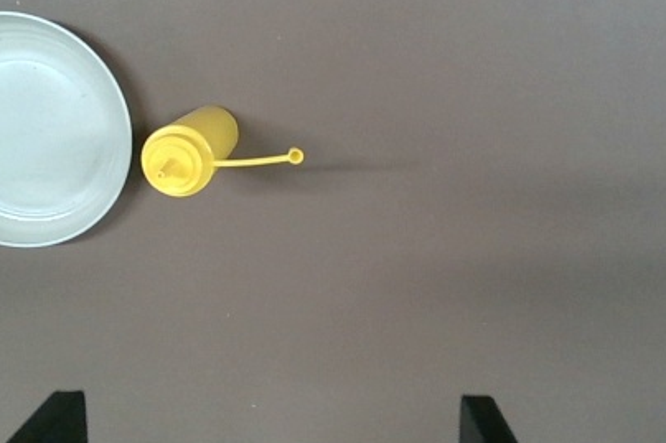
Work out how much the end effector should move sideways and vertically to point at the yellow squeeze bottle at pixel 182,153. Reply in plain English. The planar move that aligns the end effector with the yellow squeeze bottle at pixel 182,153 is 74 mm to the left and 46 mm up.
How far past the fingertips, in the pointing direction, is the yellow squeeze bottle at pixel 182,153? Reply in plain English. Looking down the gripper's axis, the fingertips are behind the yellow squeeze bottle at pixel 182,153 by 247 mm.
